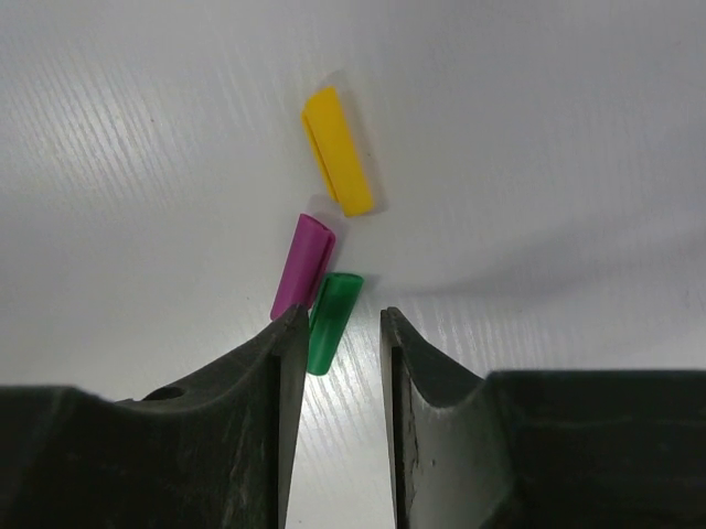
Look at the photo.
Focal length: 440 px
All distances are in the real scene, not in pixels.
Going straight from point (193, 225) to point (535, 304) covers 5 inches.
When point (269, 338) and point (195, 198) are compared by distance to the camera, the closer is point (269, 338).
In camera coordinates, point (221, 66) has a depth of 6 inches.
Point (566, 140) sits 6 inches from the camera.
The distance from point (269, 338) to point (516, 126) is 4 inches.
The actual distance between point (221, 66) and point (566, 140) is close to 5 inches.
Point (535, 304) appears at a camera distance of 6 inches.
